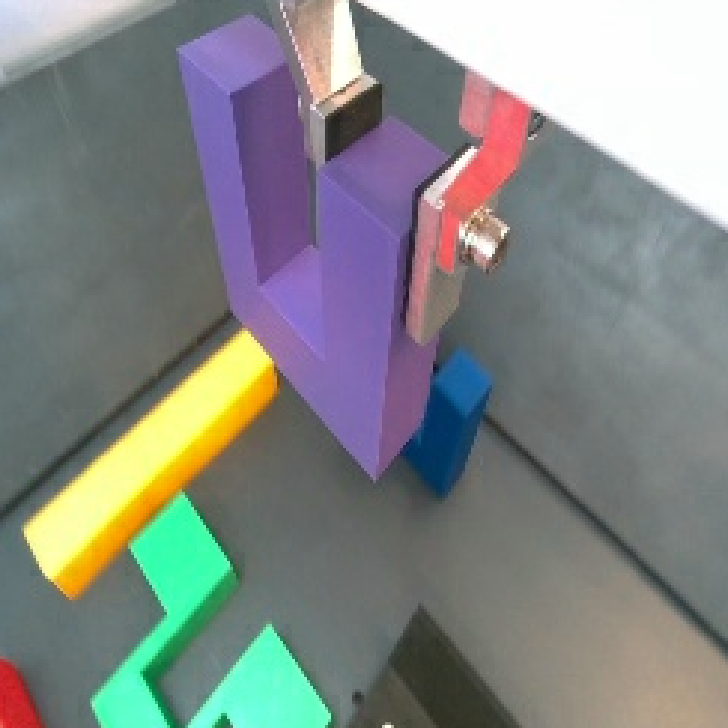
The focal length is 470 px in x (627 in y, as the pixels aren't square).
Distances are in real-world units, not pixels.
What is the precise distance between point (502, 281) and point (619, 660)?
23.1cm

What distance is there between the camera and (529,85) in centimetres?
7.2

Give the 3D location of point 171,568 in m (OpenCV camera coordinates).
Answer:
(-0.134, 0.107, 0.321)

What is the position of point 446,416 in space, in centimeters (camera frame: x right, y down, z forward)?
(5.6, 2.7, 32.1)

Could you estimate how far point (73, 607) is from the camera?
0.334 m

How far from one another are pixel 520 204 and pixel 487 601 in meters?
0.233

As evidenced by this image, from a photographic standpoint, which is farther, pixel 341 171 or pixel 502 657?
pixel 502 657

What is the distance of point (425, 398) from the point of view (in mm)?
206

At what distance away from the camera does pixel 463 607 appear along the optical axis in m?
0.346

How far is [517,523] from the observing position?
0.378 meters

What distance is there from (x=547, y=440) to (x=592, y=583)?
8.8 centimetres

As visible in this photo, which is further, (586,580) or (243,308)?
(586,580)

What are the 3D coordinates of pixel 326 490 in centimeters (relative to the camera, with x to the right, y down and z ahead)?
(-3.1, 7.8, 38.4)

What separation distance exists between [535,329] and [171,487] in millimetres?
312

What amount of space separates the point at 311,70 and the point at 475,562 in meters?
0.308

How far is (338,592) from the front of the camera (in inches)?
13.66

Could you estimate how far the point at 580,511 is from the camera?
0.384 meters

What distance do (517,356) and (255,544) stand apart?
0.247m

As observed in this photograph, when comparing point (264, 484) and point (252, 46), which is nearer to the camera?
point (252, 46)

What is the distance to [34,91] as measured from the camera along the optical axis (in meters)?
0.343

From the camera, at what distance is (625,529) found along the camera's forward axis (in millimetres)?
365

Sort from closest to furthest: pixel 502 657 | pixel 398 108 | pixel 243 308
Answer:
1. pixel 243 308
2. pixel 502 657
3. pixel 398 108

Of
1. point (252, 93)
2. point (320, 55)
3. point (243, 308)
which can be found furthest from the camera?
point (243, 308)
